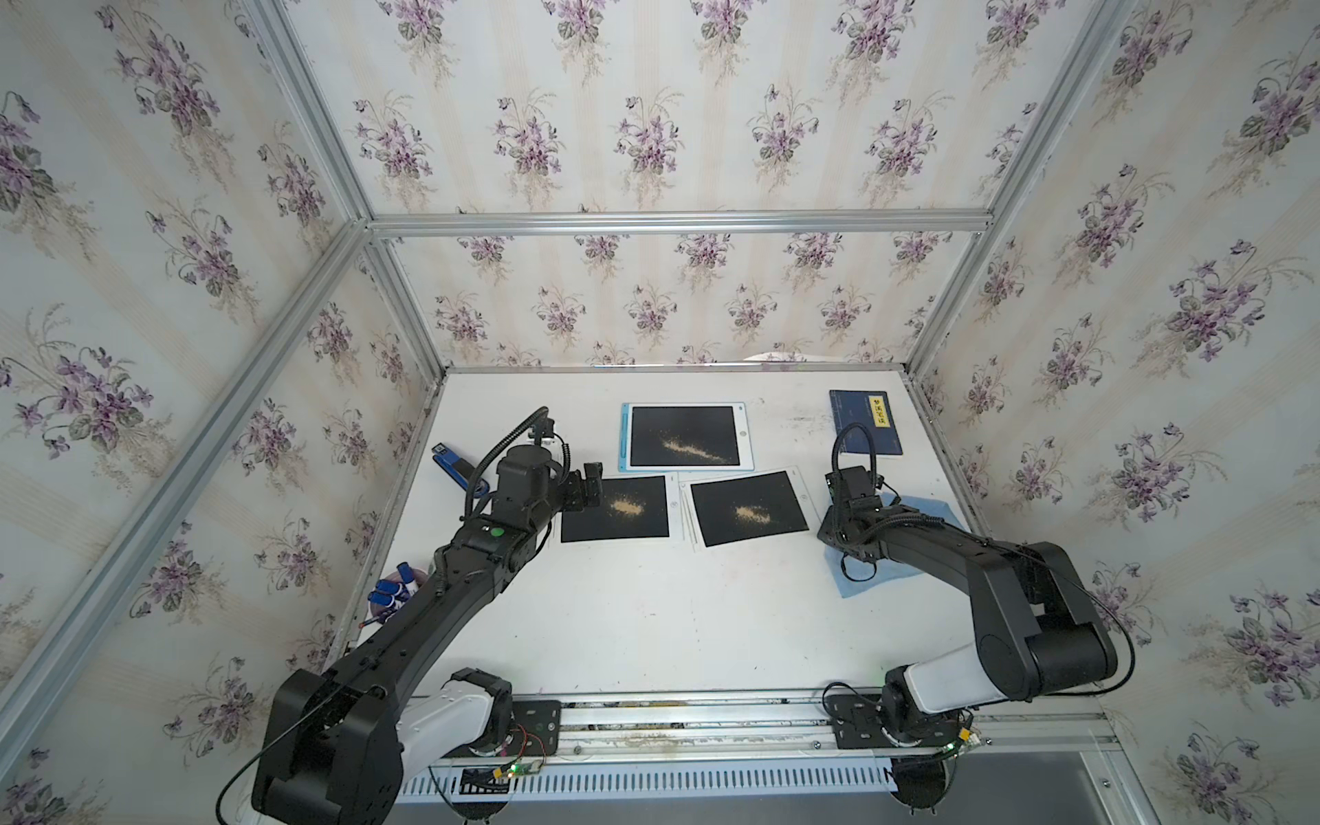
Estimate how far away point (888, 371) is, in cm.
127.4
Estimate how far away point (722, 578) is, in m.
0.91
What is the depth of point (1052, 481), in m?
0.88
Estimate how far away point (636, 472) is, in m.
1.04
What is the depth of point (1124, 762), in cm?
73.2
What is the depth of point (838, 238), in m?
1.04
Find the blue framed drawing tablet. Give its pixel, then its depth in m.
(655, 438), 1.098 m
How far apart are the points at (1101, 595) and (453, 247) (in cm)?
129.4
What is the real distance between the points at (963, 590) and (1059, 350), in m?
0.57
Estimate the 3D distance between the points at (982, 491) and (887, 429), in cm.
22.3
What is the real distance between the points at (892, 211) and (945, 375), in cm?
43.0
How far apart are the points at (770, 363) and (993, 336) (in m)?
0.48
